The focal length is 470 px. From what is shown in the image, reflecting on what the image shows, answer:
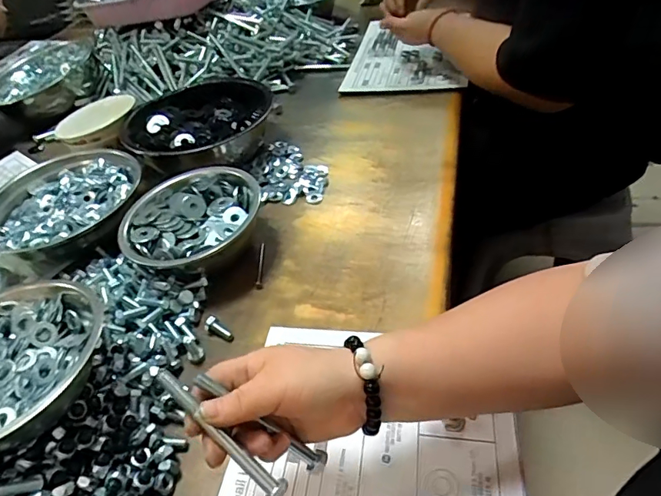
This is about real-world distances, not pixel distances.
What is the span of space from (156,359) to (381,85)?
649 millimetres

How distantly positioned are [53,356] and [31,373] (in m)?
0.02

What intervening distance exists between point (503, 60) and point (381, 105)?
0.22 m

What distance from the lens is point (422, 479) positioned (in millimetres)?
365

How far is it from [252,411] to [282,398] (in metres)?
0.02

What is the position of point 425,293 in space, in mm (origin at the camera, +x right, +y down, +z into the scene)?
(100, 48, 512)

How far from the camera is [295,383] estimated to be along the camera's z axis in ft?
0.96

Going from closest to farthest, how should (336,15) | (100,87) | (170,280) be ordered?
(170,280) < (100,87) < (336,15)

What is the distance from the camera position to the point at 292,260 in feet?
1.91

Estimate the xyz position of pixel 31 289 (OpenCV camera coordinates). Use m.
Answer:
(-0.291, 0.040, 0.444)

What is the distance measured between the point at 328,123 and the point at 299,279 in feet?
1.22

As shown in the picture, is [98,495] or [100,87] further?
[100,87]

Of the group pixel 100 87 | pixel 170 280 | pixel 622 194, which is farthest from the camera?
pixel 100 87

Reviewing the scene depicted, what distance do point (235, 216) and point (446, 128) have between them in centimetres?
39.9

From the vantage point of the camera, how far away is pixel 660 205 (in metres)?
1.76

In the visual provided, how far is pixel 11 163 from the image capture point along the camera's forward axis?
0.84 m

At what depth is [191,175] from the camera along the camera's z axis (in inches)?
24.55

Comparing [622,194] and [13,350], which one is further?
[622,194]

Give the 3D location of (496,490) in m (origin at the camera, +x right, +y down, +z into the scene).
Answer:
(0.120, 0.175, 0.352)

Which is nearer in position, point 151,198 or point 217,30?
point 151,198

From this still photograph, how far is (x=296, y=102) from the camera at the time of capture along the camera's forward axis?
0.90 metres

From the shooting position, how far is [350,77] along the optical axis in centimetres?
94.2

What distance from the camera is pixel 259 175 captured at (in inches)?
28.08
